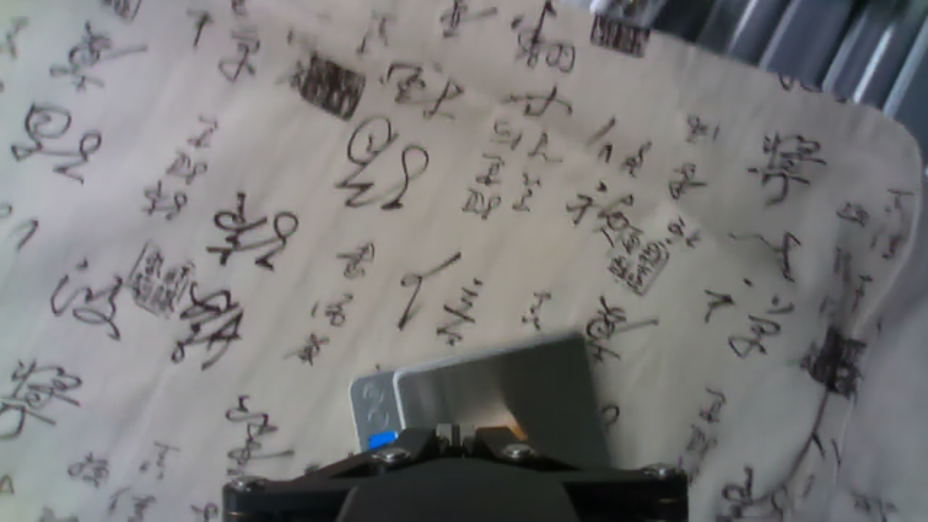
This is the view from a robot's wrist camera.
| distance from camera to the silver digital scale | 13.4 inches |
